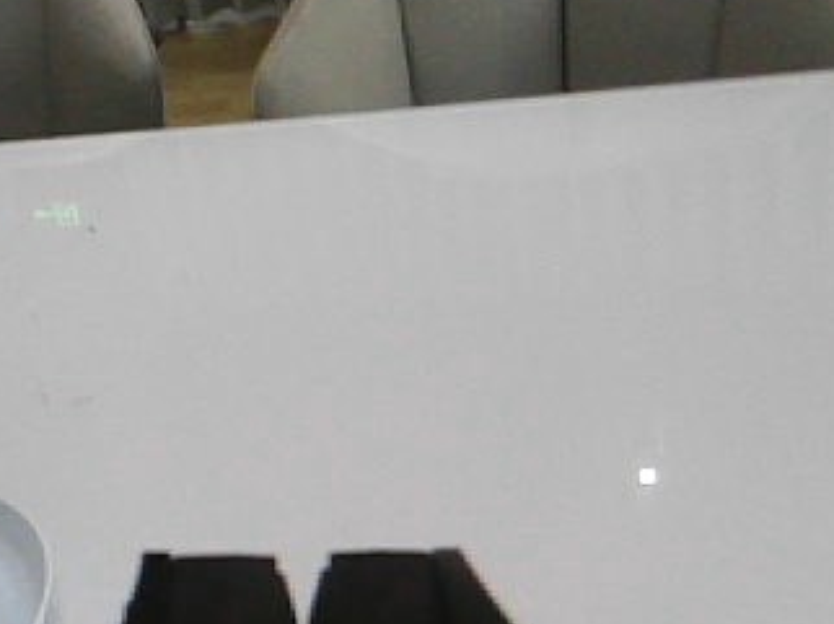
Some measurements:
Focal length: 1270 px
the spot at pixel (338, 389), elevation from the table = 0 inches
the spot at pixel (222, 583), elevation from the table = 9 inches
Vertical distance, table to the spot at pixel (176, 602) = 9 inches
